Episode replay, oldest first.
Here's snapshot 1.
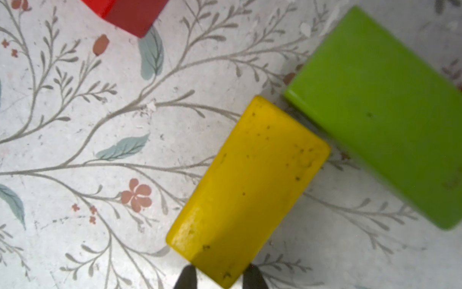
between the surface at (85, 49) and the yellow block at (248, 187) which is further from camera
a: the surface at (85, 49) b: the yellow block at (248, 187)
a: the surface at (85, 49)

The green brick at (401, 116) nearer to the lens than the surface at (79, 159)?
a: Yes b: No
a: Yes

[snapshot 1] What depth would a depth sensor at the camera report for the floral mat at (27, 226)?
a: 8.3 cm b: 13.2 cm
b: 13.2 cm

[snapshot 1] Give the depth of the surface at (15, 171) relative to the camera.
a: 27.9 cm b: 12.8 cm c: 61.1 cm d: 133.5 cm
b: 12.8 cm

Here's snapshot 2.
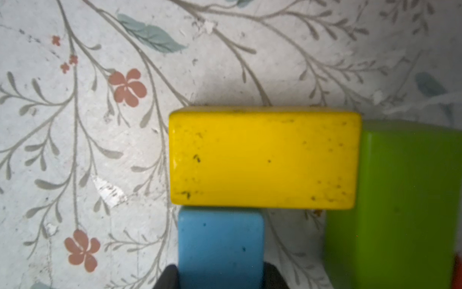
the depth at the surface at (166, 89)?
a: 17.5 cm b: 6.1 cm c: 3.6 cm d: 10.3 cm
d: 10.3 cm

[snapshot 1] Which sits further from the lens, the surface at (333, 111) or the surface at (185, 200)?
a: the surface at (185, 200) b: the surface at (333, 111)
a: the surface at (185, 200)

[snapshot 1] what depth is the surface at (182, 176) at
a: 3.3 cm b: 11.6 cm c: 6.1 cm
b: 11.6 cm

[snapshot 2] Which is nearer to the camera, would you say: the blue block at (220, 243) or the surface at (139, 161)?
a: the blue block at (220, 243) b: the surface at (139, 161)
a: the blue block at (220, 243)

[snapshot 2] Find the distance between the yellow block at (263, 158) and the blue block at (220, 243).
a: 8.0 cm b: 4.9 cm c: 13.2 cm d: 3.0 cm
d: 3.0 cm

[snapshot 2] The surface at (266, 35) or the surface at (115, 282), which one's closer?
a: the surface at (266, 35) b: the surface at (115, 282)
a: the surface at (266, 35)

